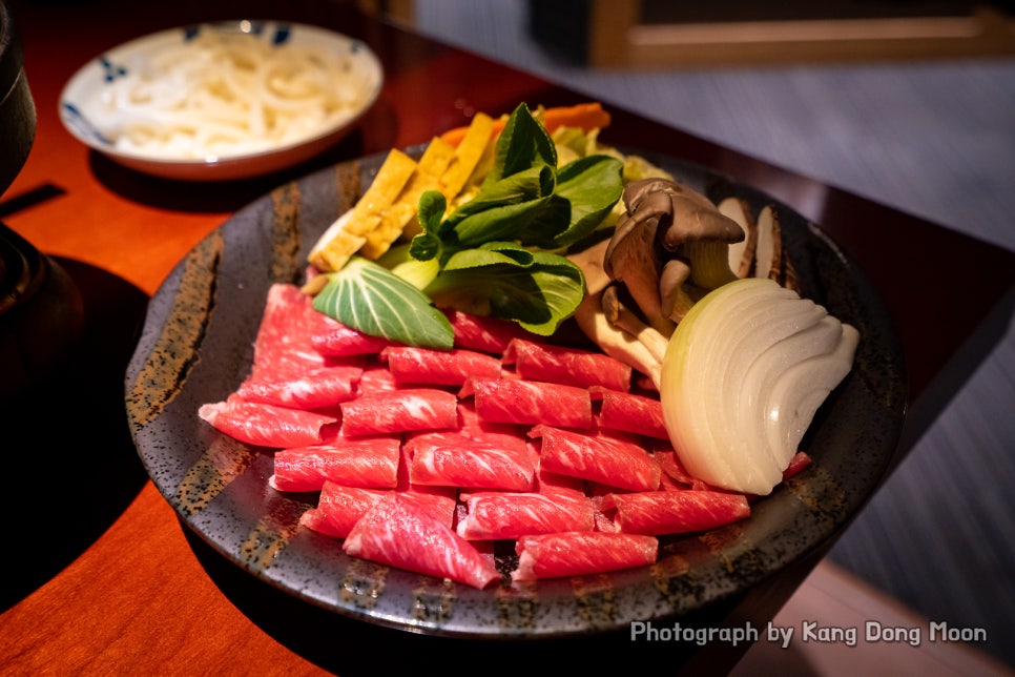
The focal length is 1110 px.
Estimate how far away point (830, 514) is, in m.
0.36
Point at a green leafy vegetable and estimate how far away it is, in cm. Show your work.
Pixel: (487, 247)
Edge pixels: (350, 325), (621, 163)
Size in the image = √((621 - 350)² + (325 - 163)²) = 316 px
True size ≈ 12.1 cm
Distance = focal length · true size / size in the image = 1110 · 12.1 / 316 = 42.5 cm
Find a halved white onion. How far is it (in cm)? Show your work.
Pixel: (750, 381)
Edge pixels: (700, 477), (794, 292)
Size in the image = √((794 - 700)² + (477 - 292)²) = 208 px
True size ≈ 7.2 cm
Distance = focal length · true size / size in the image = 1110 · 7.2 / 208 = 38.4 cm
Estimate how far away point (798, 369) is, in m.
0.39
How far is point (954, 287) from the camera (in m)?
0.51
